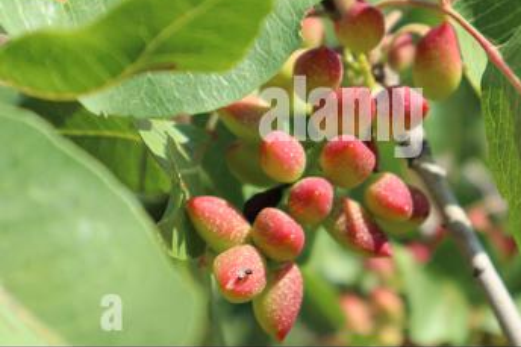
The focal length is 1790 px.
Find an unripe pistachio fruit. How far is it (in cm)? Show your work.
Pixel: (280, 302)
Opposite edges: (270, 335), (291, 264)
Apparent span = √((291 − 270)² + (335 − 264)²) = 74 px
Physical span ≈ 2.0 cm
Depth = focal length × physical span / apparent span = 1790 × 2.0 / 74 = 48.4 cm
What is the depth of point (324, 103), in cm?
49.1
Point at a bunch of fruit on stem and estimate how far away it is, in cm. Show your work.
Pixel: (326, 165)
Opposite edges: (238, 302), (402, 32)
Apparent span = √((402 − 238)² + (302 − 32)²) = 316 px
Physical span ≈ 8.7 cm
Depth = focal length × physical span / apparent span = 1790 × 8.7 / 316 = 49.3 cm
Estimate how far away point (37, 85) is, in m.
0.413
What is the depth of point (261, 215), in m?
0.479
